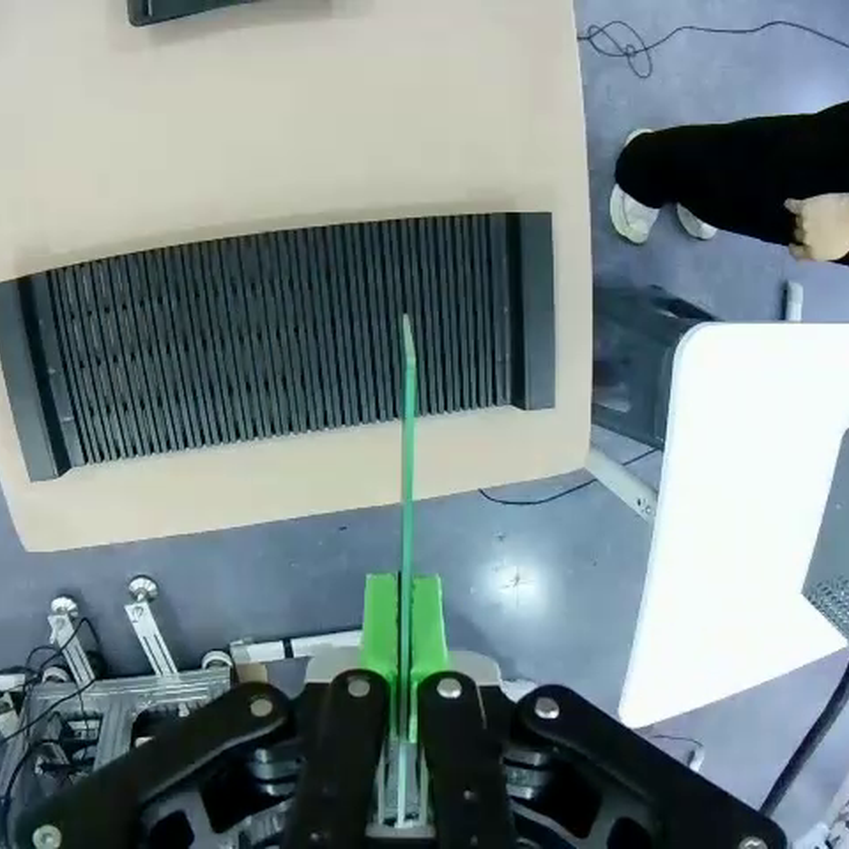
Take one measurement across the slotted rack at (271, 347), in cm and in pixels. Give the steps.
Real size ≈ 17.4 cm
Edges: (266, 234), (295, 432)
Size in pixels = √((295 - 266)² + (432 - 234)²) = 200 px
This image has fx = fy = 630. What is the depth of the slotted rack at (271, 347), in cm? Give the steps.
Distance = focal length · real size / size in pixels = 630 · 17.4 / 200 = 54.8 cm
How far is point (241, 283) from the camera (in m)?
0.507
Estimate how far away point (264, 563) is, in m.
1.623
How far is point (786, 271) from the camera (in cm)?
162.5
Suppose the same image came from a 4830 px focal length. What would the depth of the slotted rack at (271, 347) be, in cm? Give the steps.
Distance = focal length · real size / size in pixels = 4830 · 17.4 / 200 = 420.2 cm
